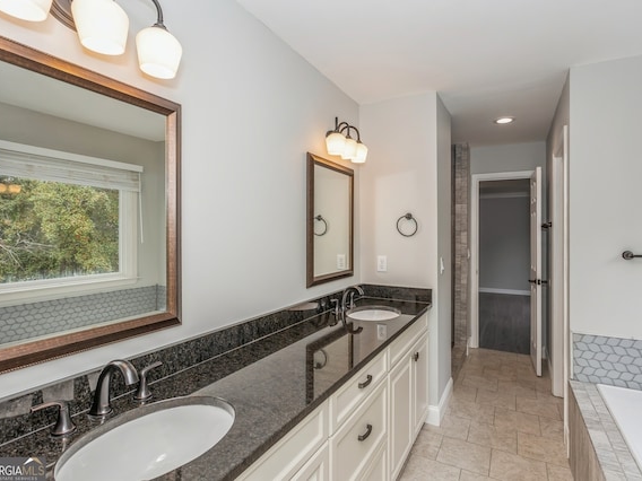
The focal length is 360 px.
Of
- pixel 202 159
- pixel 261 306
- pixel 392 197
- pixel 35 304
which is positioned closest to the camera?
pixel 35 304

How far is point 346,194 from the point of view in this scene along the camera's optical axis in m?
2.60

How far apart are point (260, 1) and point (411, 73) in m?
1.07

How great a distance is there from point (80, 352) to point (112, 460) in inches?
12.6

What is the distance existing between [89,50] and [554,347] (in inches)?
142

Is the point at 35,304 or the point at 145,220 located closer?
the point at 35,304

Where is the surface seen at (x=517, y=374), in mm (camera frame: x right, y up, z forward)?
(1905, -1299, 3375)

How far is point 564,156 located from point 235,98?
2110mm

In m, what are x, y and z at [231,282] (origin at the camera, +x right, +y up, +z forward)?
(-0.40, -0.19, 1.60)

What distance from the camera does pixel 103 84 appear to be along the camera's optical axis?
1.13 meters

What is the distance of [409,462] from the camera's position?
7.09 feet

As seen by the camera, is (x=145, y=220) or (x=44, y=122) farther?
(x=145, y=220)

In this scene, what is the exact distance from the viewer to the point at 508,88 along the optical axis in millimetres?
2457

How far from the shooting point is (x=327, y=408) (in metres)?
1.22

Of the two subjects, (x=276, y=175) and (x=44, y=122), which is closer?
(x=44, y=122)

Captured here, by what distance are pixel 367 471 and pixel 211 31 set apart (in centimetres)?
198

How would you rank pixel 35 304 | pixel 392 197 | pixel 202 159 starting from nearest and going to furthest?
pixel 35 304 → pixel 202 159 → pixel 392 197

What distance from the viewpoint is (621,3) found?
4.95 ft

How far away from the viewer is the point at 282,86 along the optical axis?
1909mm

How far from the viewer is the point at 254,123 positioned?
172 centimetres

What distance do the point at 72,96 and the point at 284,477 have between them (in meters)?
1.25

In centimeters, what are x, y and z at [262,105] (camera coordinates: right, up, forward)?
(-28, 67, 177)

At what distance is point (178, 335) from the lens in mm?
1364
